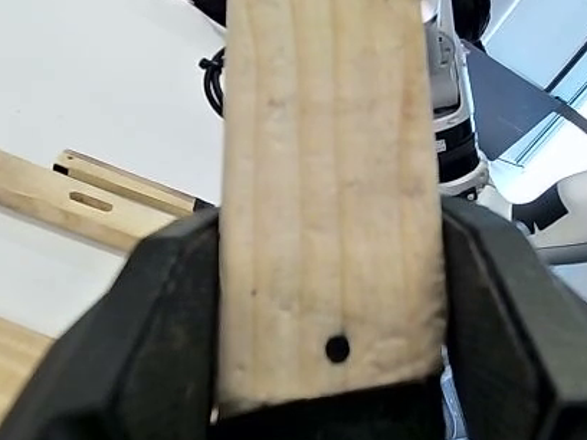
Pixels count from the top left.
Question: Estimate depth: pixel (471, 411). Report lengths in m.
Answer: 0.073 meters

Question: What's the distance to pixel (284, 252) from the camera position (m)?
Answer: 0.078 meters

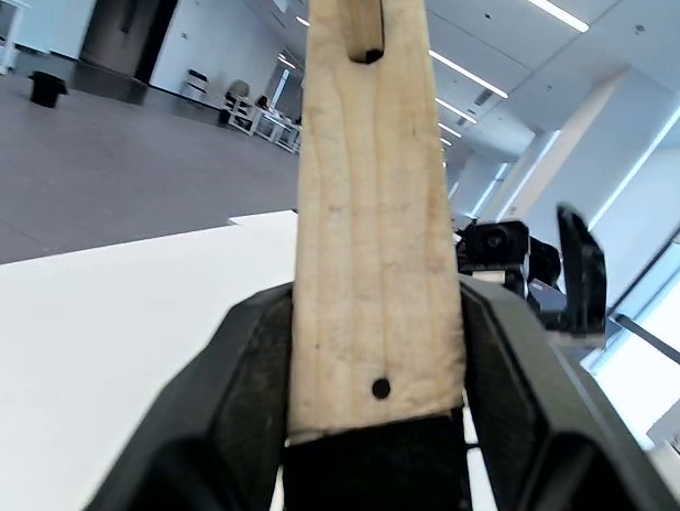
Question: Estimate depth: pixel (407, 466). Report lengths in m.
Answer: 0.069 meters

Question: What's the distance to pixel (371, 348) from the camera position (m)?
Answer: 0.075 meters

